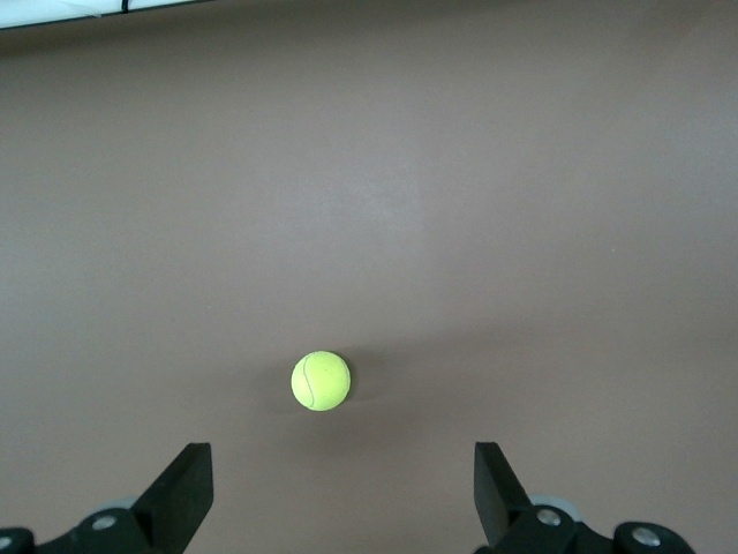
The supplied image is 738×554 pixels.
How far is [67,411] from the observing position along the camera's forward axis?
0.54 metres

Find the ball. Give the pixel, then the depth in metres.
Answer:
(321, 379), 0.485 metres

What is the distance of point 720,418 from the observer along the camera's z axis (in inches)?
21.45

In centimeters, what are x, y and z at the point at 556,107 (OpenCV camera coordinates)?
(22.0, -20.8, 53.1)

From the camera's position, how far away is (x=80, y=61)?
0.52 metres

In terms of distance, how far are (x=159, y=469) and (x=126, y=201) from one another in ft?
1.07

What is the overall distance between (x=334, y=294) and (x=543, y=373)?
270 millimetres

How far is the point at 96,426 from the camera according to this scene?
538mm

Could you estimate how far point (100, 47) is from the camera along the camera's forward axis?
20.63 inches

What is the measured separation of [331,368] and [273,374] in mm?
88

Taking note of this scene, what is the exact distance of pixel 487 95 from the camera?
1.739 feet

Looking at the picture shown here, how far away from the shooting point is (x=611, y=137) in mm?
533

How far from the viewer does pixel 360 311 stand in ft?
1.76

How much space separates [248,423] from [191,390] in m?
0.08

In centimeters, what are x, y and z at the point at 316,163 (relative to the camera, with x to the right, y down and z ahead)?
(-6.7, -14.1, 53.1)
